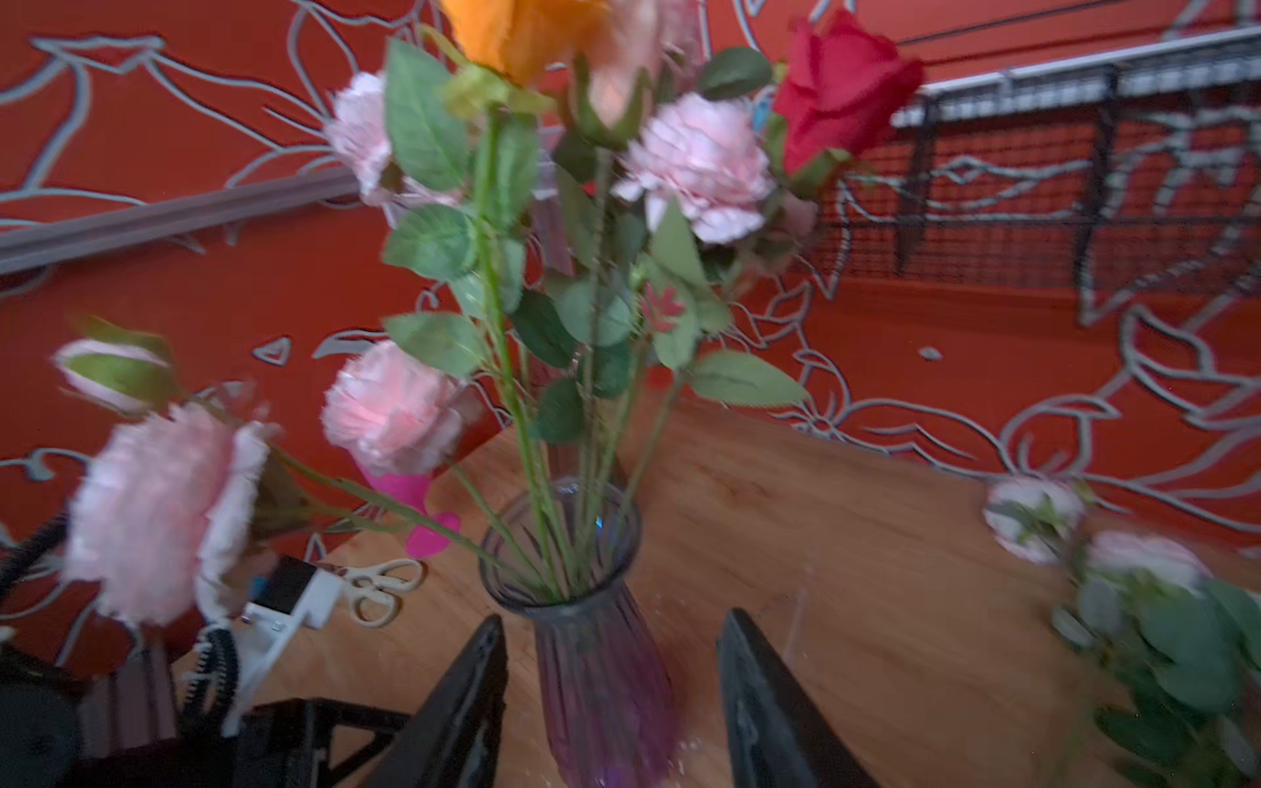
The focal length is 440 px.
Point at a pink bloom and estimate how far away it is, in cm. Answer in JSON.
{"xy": [698, 159], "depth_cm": 18.7}
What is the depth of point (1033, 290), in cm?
44.5
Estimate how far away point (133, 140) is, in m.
0.452
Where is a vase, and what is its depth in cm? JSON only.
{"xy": [611, 715], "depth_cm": 30.4}
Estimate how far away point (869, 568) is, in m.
0.455
